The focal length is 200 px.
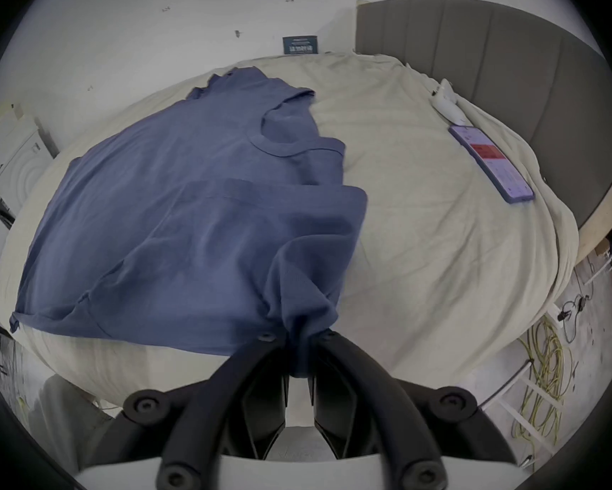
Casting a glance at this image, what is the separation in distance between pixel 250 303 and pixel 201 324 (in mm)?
41

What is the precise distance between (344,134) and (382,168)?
0.07 meters

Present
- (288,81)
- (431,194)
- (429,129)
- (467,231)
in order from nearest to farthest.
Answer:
(467,231) < (431,194) < (429,129) < (288,81)

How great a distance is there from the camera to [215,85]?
13.68 inches

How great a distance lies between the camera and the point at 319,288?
0.12 metres

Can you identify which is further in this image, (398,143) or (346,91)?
(346,91)

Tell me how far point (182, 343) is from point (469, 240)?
0.25m

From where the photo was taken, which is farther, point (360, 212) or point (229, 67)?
point (229, 67)

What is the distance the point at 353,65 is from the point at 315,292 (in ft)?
2.11

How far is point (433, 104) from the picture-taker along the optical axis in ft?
0.90

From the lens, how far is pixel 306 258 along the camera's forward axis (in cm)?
12.5

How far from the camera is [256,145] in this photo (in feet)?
0.68

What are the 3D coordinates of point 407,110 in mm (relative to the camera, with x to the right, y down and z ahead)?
(171, -222, 261)

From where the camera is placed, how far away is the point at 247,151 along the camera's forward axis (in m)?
0.21

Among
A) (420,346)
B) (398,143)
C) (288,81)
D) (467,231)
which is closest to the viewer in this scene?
(420,346)

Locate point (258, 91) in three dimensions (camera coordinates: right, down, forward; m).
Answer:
(-0.090, -0.294, 0.308)

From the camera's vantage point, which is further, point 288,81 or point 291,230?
point 288,81

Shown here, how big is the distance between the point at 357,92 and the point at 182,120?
0.32 m

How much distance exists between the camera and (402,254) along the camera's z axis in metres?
0.14

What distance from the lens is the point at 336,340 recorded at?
8.3cm

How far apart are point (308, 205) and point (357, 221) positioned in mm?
37

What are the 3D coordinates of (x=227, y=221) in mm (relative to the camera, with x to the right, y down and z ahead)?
(-59, -17, 144)

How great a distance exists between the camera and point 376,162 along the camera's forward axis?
0.19 meters
